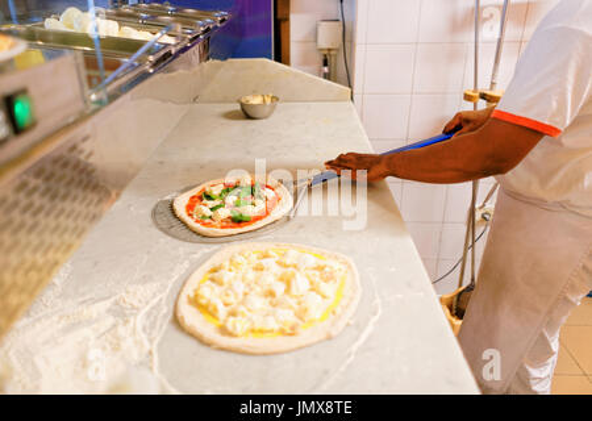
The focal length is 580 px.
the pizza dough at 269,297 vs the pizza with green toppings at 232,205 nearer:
the pizza dough
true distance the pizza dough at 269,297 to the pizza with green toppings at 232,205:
351mm
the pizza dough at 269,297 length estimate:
347mm
